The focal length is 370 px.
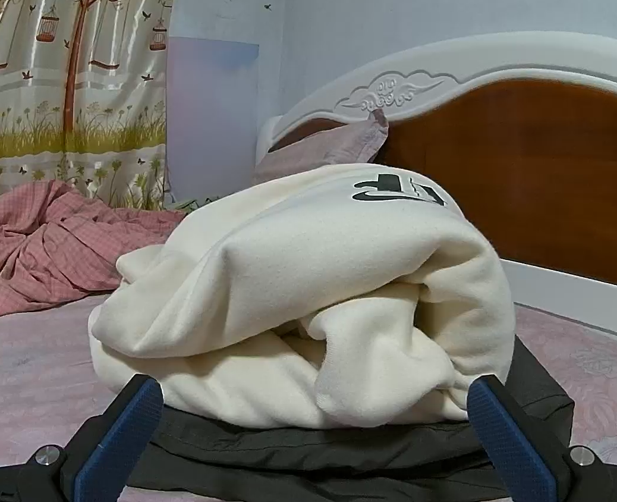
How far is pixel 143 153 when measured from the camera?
1214mm

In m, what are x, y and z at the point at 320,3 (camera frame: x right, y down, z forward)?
(0.041, -0.943, 1.156)

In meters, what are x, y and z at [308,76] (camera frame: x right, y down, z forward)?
(-0.001, -0.648, 1.247)

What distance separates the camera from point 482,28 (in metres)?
0.620

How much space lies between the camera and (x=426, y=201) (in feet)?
0.665

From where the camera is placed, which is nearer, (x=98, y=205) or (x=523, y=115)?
(x=523, y=115)

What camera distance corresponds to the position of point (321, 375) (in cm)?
15.0

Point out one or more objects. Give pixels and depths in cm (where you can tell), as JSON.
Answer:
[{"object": "pink floral bedsheet", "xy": [21, 392], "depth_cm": 25.8}, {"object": "dark printed logo", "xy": [385, 183]}, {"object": "flat dark grey garment", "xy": [346, 460], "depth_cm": 16.1}]

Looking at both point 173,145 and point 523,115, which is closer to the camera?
point 523,115

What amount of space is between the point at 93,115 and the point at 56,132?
14.6 centimetres

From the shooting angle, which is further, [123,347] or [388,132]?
[388,132]

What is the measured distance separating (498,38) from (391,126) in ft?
1.103

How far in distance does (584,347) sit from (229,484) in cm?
43.5

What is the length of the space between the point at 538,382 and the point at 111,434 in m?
0.197

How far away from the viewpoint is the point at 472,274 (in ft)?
0.504

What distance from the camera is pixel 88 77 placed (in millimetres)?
1021

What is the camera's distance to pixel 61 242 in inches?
21.61

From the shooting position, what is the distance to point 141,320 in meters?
0.191
